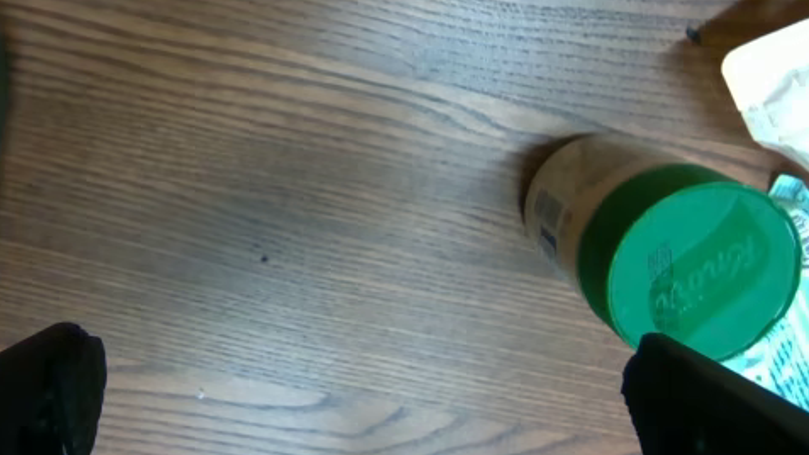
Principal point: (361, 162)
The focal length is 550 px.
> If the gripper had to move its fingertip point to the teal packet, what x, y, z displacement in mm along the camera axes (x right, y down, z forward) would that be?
[206, 57, 154]
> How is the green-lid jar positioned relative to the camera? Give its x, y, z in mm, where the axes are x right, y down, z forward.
[100, 26, 176]
